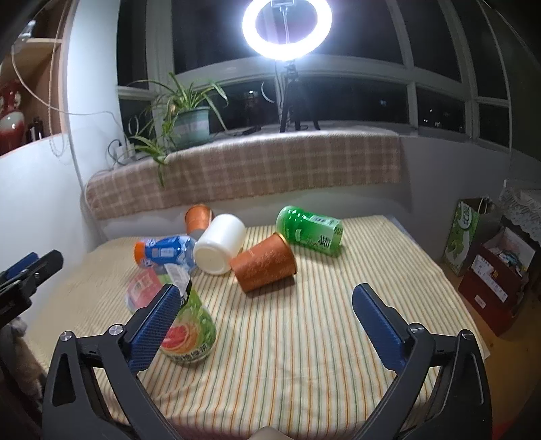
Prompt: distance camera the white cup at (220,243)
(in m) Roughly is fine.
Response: 0.33m

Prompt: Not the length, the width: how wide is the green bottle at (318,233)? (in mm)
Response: 62mm

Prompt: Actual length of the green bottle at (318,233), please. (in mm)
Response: 125mm

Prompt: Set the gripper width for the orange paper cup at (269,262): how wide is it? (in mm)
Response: 59mm

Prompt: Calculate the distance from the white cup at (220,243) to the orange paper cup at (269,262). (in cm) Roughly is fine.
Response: 9cm

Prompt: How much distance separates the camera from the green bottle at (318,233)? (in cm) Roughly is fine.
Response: 35cm

